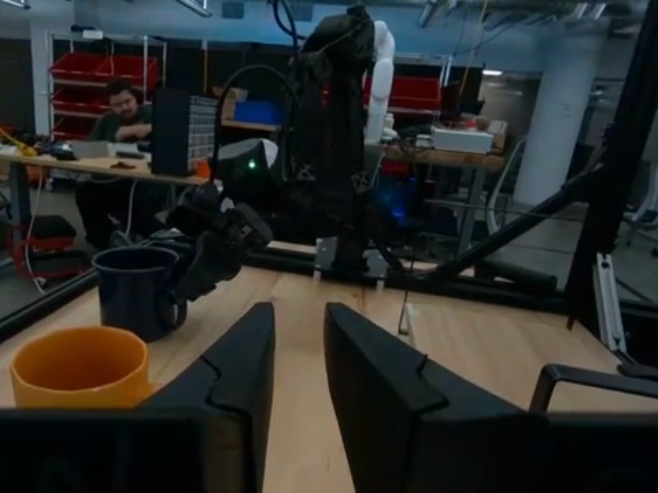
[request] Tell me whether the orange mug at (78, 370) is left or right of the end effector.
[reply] left
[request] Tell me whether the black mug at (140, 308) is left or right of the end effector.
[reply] left
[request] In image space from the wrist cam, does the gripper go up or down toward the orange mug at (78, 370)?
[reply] down
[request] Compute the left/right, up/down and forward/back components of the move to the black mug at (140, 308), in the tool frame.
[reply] left by 0.151 metres, then down by 0.174 metres, then forward by 0.345 metres
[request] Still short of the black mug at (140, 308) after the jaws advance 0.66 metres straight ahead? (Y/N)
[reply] N
